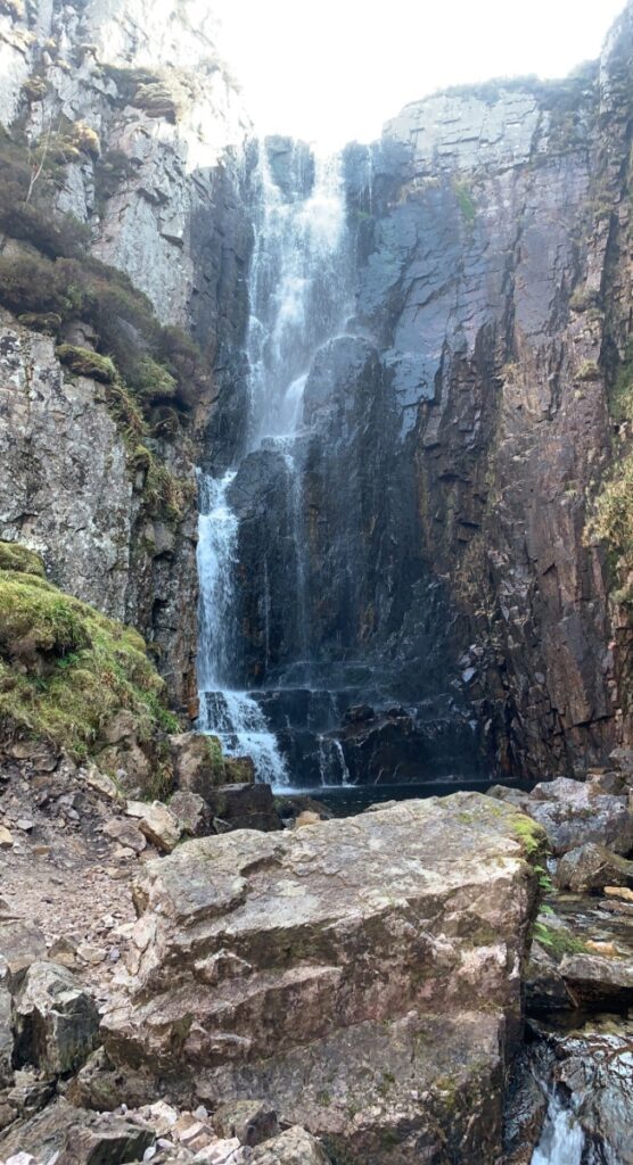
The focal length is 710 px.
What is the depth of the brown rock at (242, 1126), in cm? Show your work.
Edges: (213, 1123), (279, 1123)
True size ≈ 29.6 cm
Size in pixels = 279 - 213 = 66 px
Distance = focal length · true size / size in pixels = 710 · 29.6 / 66 = 318.4 cm
